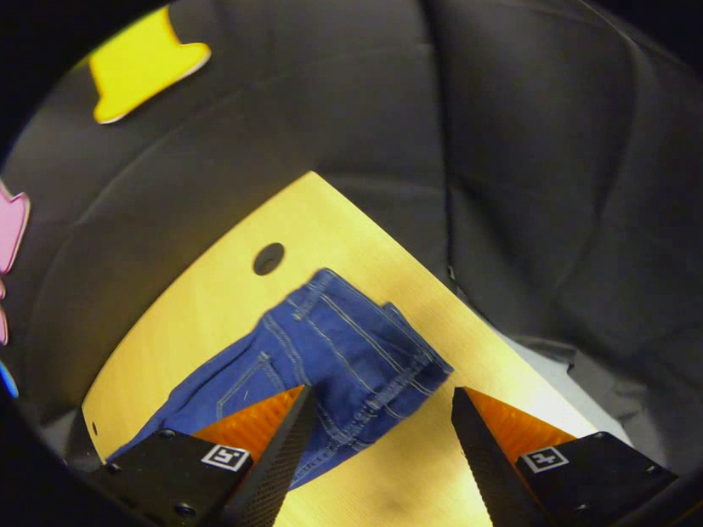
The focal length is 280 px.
When you look at this picture and think about how far things are from the camera, which would you say is nearer, the spot at pixel [207, 179] or the spot at pixel [249, 244]?
Answer: The spot at pixel [207, 179]
Which has the larger depth value, the spot at pixel [270, 149] or the spot at pixel [386, 459]?
Answer: The spot at pixel [270, 149]
For this image, determine the depth of the spot at pixel [316, 246]. Roughly is fine.
Answer: 34 centimeters
How far from the camera would you say the spot at pixel [361, 229] is? Roughly is fine.
Answer: 34 centimeters
What is the distance between the camera and the spot at pixel [249, 245]? Roughly is fine.
Answer: 39 centimeters
How much distance lies between the spot at pixel [249, 245] and the spot at pixel [361, 229], point to point? Roughly is fine.
Answer: 18 centimeters
